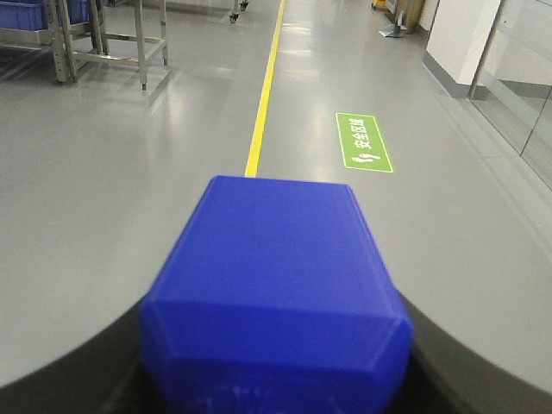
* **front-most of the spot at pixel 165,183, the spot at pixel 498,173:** spot at pixel 165,183
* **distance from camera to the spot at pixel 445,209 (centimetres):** 203
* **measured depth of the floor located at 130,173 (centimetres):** 201
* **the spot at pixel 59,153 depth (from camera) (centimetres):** 210
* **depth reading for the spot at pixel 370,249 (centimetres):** 10
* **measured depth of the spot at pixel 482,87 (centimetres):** 324
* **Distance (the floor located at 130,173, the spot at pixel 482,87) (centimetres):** 264
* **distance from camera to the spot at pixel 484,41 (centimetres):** 316
